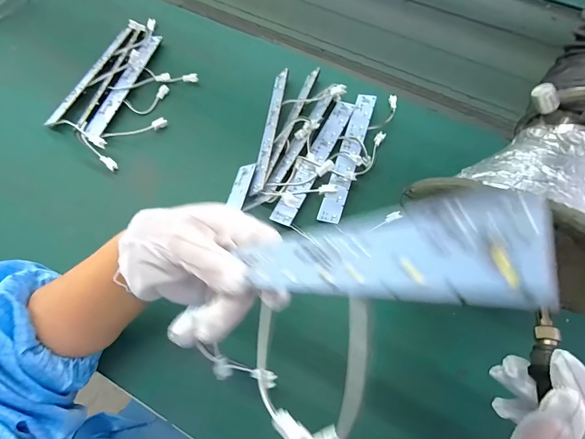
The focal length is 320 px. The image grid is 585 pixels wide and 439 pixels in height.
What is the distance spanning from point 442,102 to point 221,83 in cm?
31.0

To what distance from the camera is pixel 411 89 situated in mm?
458

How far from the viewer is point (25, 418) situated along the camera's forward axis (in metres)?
0.221

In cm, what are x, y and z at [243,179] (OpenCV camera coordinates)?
(-5.6, -4.6, 36.4)

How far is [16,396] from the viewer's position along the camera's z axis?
21.9 cm

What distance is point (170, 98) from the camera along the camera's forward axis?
42.9cm

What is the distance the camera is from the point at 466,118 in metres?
0.430

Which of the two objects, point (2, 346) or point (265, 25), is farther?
point (265, 25)

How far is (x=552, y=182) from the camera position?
204 millimetres

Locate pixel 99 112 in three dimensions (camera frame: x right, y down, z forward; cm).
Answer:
(-24.1, -13.4, 39.9)

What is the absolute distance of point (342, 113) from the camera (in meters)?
0.415

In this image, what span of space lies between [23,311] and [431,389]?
333 mm

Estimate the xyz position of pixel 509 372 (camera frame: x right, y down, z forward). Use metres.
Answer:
(0.136, 0.096, 0.201)

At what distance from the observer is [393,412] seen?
0.291 meters

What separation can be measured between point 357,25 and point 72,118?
52.9 cm

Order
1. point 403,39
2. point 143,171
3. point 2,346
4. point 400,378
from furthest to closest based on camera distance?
point 403,39, point 143,171, point 400,378, point 2,346

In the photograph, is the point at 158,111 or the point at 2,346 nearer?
the point at 2,346

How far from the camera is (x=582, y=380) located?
0.163m

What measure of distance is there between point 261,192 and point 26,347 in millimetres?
229

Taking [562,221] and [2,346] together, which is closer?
[562,221]

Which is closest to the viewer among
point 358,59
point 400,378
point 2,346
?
point 2,346

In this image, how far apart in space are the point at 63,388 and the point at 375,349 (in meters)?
0.268

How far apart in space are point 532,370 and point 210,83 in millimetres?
457
